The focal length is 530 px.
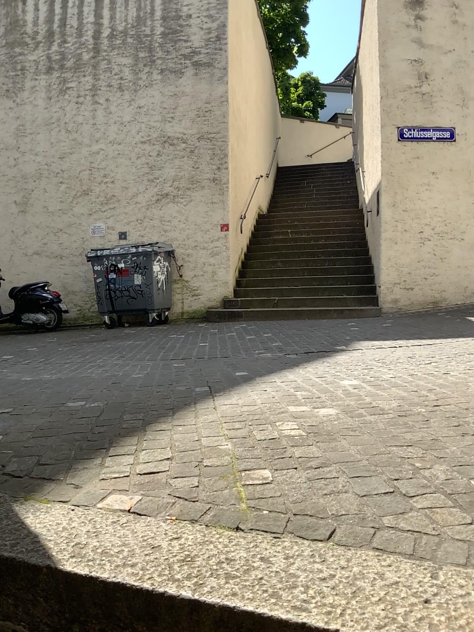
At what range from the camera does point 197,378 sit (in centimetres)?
327

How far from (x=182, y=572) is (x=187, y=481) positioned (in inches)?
19.7

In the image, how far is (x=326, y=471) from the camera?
1.65 m

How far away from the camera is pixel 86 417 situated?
7.84 feet

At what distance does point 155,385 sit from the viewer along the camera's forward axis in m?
3.10

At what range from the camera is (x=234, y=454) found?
1.83 metres

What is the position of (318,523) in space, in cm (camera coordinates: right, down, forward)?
(20, 52, 132)

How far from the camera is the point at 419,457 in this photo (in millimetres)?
1730

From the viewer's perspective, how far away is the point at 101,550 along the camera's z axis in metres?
1.23

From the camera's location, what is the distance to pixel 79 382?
325cm

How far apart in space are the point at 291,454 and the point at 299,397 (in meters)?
0.80

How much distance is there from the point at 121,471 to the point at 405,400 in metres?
1.39

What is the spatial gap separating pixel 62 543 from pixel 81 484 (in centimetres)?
37

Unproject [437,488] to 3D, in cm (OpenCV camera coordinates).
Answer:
(56, 49, 148)

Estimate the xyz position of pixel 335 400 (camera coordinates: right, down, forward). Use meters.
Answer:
(0.47, 0.41, 2.53)

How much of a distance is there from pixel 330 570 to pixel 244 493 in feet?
1.44

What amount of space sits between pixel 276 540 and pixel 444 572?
0.37m

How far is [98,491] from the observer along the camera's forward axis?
5.17 ft
